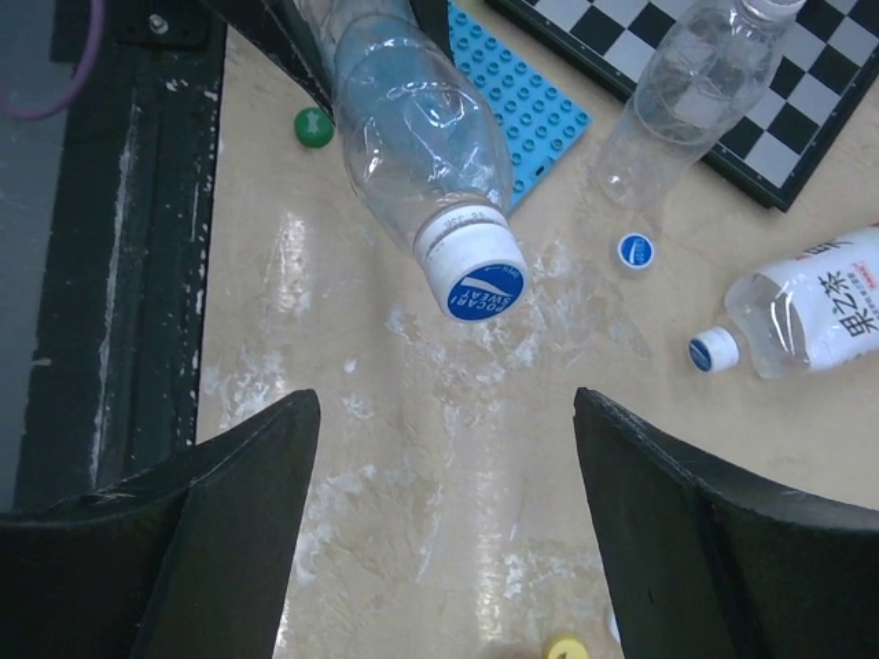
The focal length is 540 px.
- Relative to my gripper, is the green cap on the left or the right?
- left
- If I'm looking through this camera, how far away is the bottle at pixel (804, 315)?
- approx. 35.7 centimetres
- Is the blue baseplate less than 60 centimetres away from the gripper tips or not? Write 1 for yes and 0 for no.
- 1
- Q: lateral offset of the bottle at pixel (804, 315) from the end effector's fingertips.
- right 23.7 centimetres
